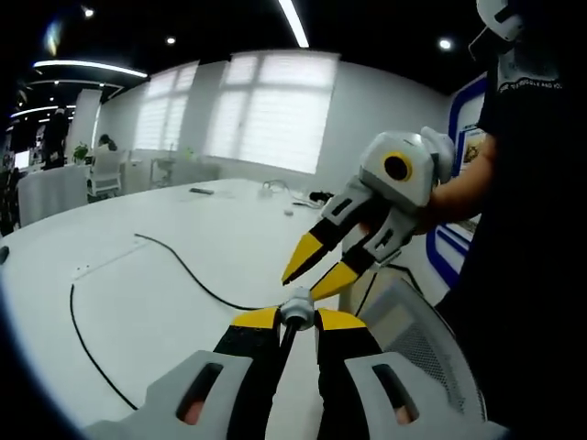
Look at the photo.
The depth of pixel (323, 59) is 1.973 meters.
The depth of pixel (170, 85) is 2.595 meters.
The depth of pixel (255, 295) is 0.415 meters.
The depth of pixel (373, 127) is 2.058 meters.
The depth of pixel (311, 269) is 0.577 meters.
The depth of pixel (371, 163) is 0.171 meters.
